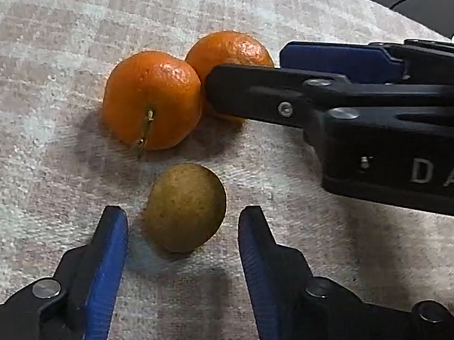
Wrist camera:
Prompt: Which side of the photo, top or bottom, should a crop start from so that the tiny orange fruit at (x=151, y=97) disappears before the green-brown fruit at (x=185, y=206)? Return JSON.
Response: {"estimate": "top"}

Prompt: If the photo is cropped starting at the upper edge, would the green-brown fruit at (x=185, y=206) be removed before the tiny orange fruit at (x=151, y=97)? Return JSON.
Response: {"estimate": "no"}

